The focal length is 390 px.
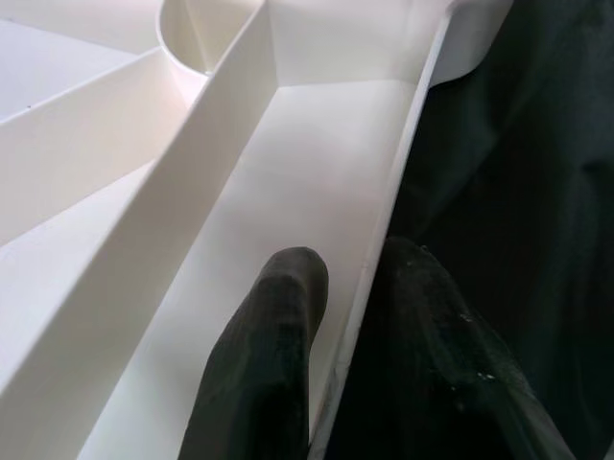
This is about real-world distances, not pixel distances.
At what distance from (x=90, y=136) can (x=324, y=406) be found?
13.1 centimetres

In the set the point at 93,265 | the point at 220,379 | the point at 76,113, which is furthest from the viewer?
the point at 76,113

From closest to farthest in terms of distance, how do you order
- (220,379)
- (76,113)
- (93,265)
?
(220,379) < (93,265) < (76,113)

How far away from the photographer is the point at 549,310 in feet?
0.379

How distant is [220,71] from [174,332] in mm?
91

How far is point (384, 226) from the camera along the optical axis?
0.281 ft

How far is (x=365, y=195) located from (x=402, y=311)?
84 mm

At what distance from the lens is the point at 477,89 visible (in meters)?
0.160

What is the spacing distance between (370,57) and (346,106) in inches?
0.90

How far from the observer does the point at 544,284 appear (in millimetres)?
117

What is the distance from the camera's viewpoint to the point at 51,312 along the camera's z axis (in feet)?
0.295

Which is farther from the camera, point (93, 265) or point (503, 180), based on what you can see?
point (503, 180)

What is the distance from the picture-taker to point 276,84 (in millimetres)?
186

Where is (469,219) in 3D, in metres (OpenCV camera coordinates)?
(0.054, -0.003, 0.132)

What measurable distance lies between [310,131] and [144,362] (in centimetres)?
11.1

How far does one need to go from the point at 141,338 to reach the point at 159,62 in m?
0.100

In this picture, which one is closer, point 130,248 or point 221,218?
point 130,248

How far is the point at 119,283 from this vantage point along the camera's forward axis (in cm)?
10.9

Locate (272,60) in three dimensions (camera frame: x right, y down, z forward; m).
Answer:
(-0.017, -0.076, 0.176)

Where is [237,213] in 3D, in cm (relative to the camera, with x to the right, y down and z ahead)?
(-2.8, -0.6, 15.2)

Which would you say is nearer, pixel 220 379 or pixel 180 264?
pixel 220 379

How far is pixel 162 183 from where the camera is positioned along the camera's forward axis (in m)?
0.118

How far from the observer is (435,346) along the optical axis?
6.1 centimetres
